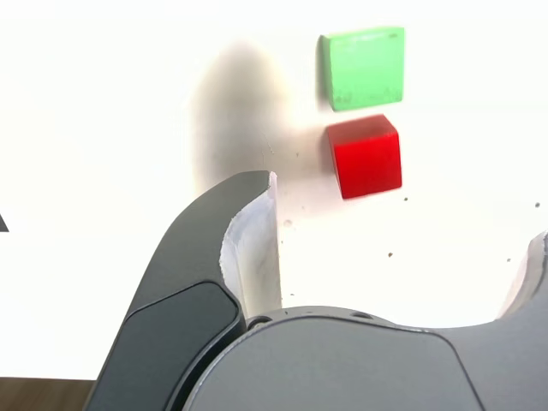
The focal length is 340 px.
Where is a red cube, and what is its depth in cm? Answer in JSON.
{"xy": [364, 143], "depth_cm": 20.5}
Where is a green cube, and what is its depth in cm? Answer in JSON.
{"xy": [362, 60], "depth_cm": 18.0}
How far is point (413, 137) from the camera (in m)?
0.24
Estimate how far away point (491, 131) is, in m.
0.24
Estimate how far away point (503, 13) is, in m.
0.20
